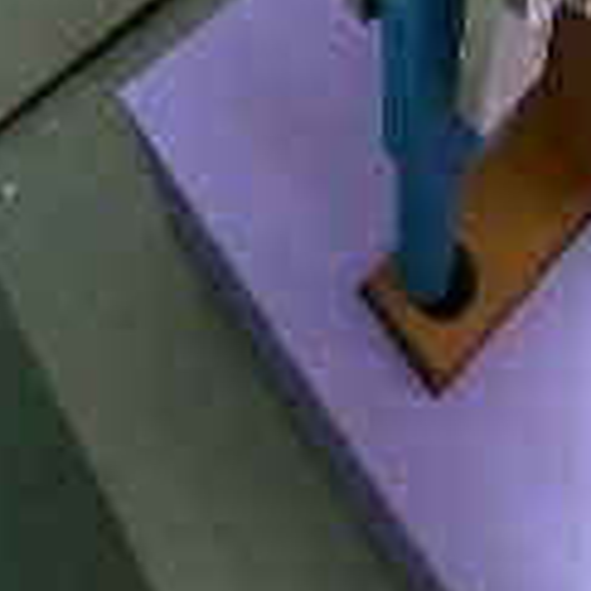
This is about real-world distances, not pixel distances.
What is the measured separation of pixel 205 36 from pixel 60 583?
13.6cm

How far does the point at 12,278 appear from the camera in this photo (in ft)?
1.004

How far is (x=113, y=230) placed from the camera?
0.307 m

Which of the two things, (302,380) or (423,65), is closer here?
(423,65)

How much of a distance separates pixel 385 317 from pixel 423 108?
6.6 centimetres

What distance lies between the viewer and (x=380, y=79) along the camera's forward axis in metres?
0.244

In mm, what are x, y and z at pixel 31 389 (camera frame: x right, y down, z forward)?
(-88, 23, 272)

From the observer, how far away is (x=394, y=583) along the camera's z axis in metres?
0.239

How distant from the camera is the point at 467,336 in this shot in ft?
0.644

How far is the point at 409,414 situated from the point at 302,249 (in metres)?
0.050

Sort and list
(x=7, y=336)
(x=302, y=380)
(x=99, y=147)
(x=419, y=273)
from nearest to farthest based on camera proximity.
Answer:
(x=419, y=273) → (x=302, y=380) → (x=7, y=336) → (x=99, y=147)

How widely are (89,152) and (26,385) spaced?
0.278 feet

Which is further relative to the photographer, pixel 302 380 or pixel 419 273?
pixel 302 380

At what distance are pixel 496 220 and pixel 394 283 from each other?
3.2cm

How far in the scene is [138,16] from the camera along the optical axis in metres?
0.349

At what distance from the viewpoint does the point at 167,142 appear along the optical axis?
0.815 ft

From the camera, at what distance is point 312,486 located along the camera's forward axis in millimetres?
255

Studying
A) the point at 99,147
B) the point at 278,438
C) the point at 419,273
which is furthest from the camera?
the point at 99,147

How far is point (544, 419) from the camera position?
0.194m

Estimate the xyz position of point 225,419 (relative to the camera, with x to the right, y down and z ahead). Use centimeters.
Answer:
(-2.3, 3.1, 26.9)

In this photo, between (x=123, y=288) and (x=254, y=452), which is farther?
(x=123, y=288)

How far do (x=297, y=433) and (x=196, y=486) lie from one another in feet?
0.116

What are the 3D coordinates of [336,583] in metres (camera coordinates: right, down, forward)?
(0.013, 0.066, 0.242)
